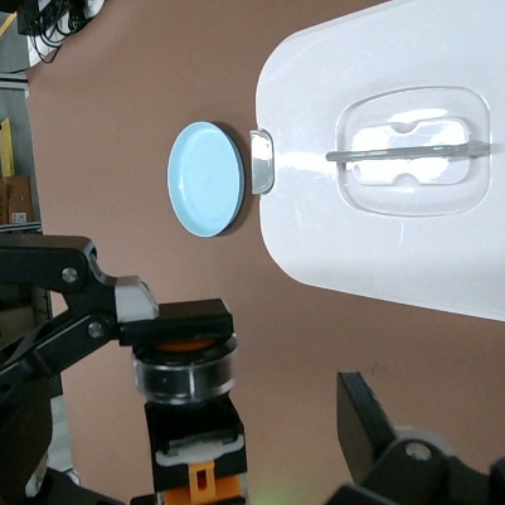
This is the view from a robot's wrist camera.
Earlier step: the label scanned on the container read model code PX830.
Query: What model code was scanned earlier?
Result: Model code PX830
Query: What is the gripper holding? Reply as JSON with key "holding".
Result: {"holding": null}
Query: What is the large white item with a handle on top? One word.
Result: Lid
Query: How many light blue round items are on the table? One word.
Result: One
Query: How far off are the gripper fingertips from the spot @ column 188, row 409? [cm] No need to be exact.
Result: Close to 4 centimeters.
